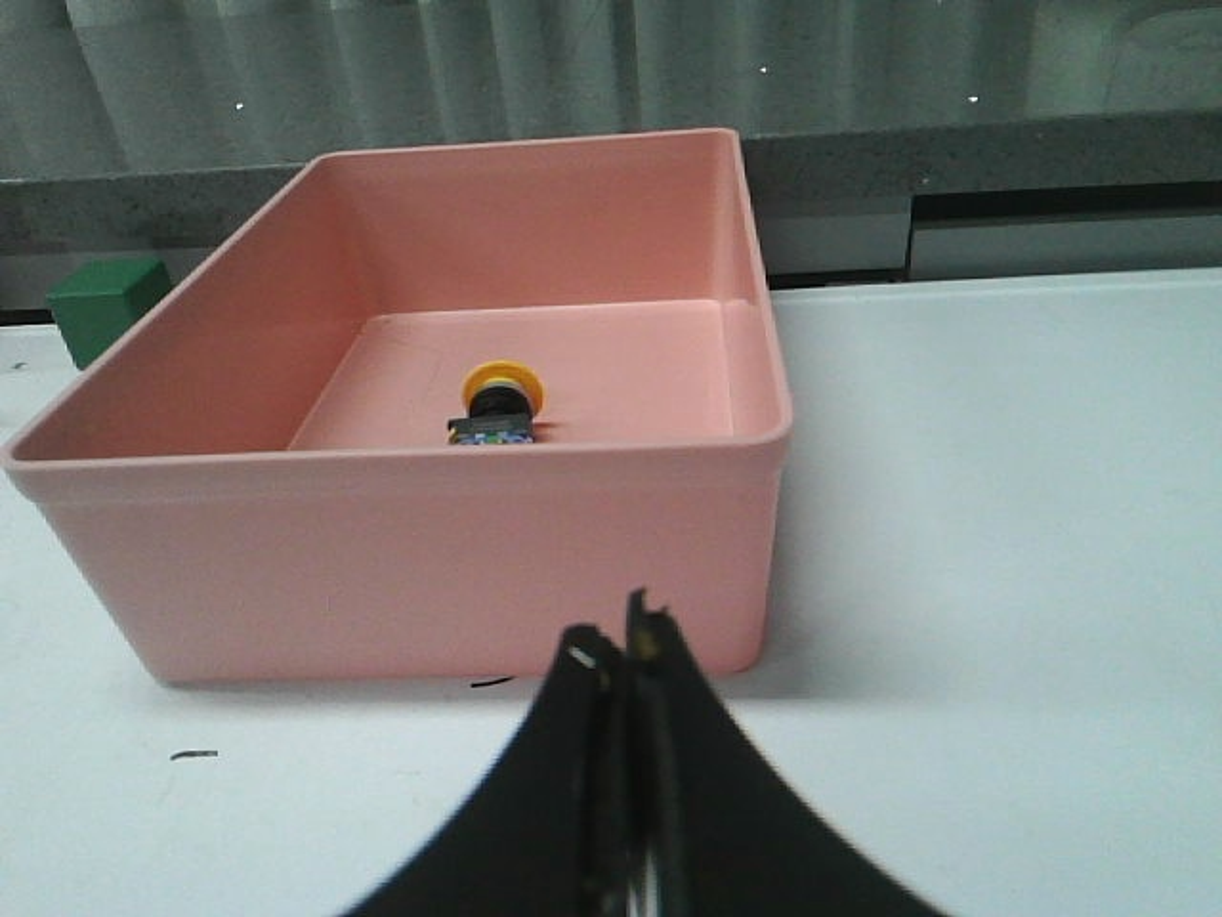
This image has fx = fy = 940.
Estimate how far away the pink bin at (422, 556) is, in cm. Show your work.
Real size ≈ 23.8 cm
Opposite edges: (42, 413), (790, 401)
Size in pixels = √((790 − 42)² + (413 − 401)²) = 748 px
Distance from the camera = focal length × real size / size in pixels = 940 × 23.8 / 748 = 29.9 cm
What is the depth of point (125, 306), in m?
0.538
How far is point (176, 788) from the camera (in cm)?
30.4
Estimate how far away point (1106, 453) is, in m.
0.416
